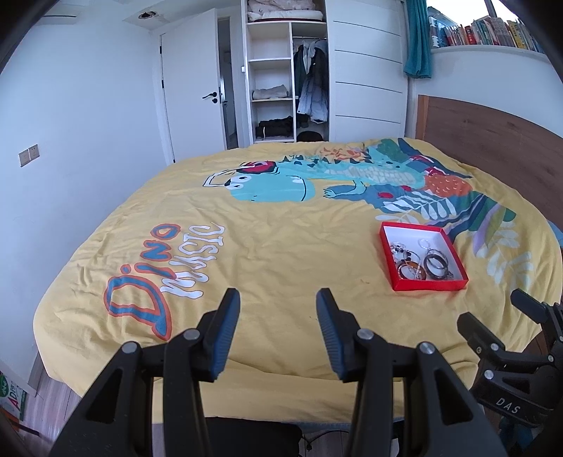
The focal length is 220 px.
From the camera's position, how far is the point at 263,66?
5.109 ft

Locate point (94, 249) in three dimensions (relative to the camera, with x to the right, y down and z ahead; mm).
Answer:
(-628, 44, 536)

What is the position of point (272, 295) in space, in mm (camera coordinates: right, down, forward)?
(-11, 112, 402)

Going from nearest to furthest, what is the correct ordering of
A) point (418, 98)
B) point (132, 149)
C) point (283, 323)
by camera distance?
point (283, 323) → point (418, 98) → point (132, 149)

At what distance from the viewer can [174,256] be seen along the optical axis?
0.498 metres

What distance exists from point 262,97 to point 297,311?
5.828 ft

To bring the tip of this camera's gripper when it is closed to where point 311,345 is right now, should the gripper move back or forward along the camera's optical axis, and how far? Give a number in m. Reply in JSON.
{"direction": "forward", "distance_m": 0.180}

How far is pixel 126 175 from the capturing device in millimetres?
1605

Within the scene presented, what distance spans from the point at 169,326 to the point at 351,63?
6.510 feet

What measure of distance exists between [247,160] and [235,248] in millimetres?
748

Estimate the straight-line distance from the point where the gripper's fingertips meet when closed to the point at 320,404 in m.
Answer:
0.179

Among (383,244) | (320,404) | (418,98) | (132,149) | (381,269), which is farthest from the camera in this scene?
(132,149)

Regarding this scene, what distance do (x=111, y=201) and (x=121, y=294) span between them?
1556mm

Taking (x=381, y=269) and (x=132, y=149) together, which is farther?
(x=132, y=149)

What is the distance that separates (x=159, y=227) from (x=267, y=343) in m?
0.509

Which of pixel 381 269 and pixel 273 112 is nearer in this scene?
pixel 381 269

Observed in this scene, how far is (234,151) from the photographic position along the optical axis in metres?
1.313

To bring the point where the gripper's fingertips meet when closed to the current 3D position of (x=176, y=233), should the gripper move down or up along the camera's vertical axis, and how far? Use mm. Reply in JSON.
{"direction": "up", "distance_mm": 43}

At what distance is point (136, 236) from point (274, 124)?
1.571 metres

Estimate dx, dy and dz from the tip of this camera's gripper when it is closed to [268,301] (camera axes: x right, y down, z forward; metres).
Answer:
(-0.019, 0.086, 0.260)

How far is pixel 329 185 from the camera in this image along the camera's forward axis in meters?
0.803

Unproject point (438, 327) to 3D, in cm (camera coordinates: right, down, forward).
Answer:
(30.5, 17.3, 30.2)

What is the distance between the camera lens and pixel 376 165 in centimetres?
99.8

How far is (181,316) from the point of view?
13.93 inches

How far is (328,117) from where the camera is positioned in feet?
5.105

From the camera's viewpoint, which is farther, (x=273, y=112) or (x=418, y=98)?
(x=273, y=112)

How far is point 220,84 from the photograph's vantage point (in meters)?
1.594
